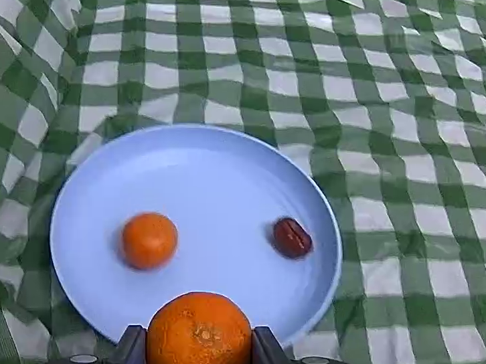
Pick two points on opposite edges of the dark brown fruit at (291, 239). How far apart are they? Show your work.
Physical size ≈ 3.1 cm
Edges: (275, 224), (306, 254)
Size in pixels = √((306 − 275)² + (254 − 224)²) = 43 px
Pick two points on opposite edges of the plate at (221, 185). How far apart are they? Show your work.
Physical size ≈ 20.1 cm
Edges: (50, 232), (339, 235)
Size in pixels = √((339 − 50)² + (235 − 232)²) = 289 px
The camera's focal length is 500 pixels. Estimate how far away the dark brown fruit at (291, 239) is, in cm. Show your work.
Depth = focal length × physical size / size in pixels = 500 × 3.1 / 43 = 36.0 cm
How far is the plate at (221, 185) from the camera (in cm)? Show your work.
Depth = focal length × physical size / size in pixels = 500 × 20.1 / 289 = 34.8 cm
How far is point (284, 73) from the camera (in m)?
0.491
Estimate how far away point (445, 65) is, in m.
0.530
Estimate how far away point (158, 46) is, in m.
0.495
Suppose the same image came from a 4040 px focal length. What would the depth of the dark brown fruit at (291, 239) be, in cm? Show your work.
Depth = focal length × physical size / size in pixels = 4040 × 3.1 / 43 = 291.3 cm
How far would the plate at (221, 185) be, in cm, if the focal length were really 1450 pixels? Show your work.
Depth = focal length × physical size / size in pixels = 1450 × 20.1 / 289 = 100.8 cm
